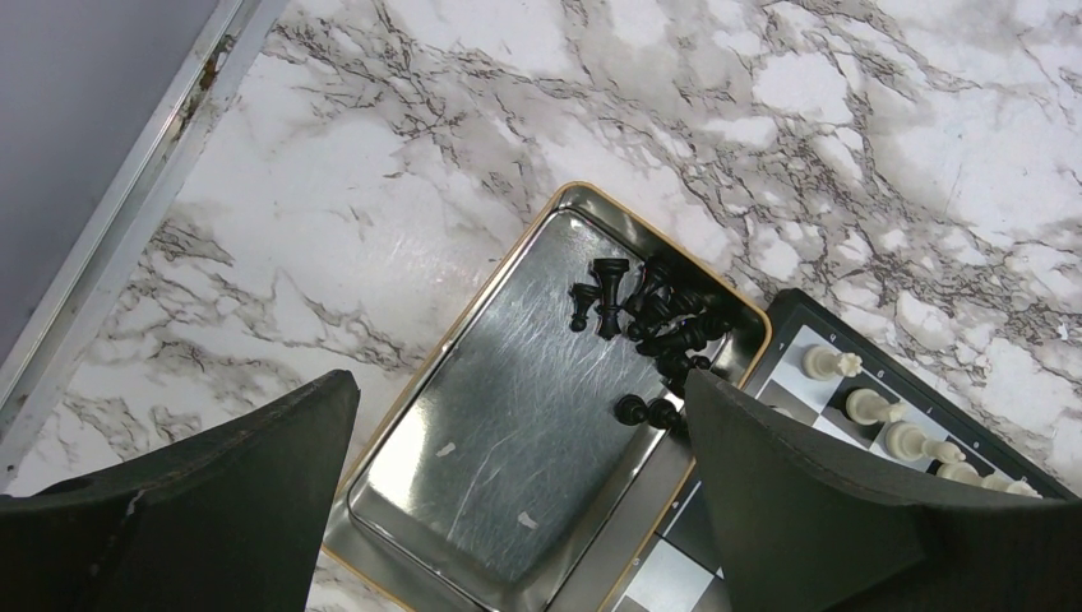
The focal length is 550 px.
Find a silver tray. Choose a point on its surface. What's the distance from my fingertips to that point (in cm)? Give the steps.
Where the fingertips would meet: at (519, 382), depth ≈ 14.9 cm
Silver tray: at (502, 464), depth ≈ 27.6 cm
Forward = object depth - fingertip depth = 27.6 - 14.9 = 12.7 cm
Right of the fingertips ≈ -1.5 cm
Down from the fingertips ≈ 5.7 cm
Total distance = √(forward² + right² + down²) = √(12.7² + (-1.5)² + 5.7²) = 14.0 cm
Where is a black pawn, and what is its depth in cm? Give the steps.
Location: (583, 292)
Edge pixels: (570, 327), (588, 285)
Size in pixels = √((588 - 570)² + (327 - 285)²) = 46 px
Actual size ≈ 2.4 cm
Depth = focal length × actual size / size in pixels = 550 × 2.4 / 46 = 28.7 cm
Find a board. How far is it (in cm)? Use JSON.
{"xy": [674, 580], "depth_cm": 26.6}
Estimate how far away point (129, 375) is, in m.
0.266
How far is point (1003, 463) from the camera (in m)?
0.283
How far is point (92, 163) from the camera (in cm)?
28.4
